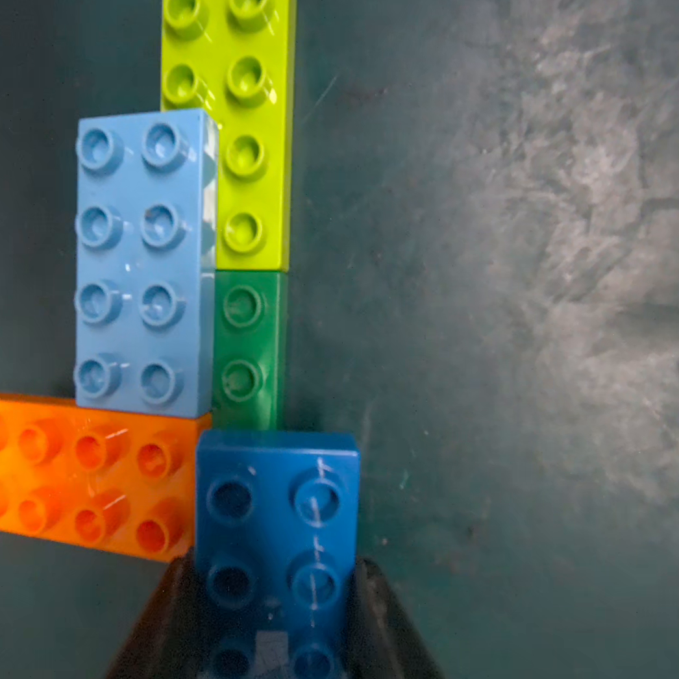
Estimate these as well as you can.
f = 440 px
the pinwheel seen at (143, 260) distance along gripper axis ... 0.03 meters
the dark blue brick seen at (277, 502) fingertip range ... 0.03 meters
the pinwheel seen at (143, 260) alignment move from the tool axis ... 0.03 meters to the left; 0.06 meters up
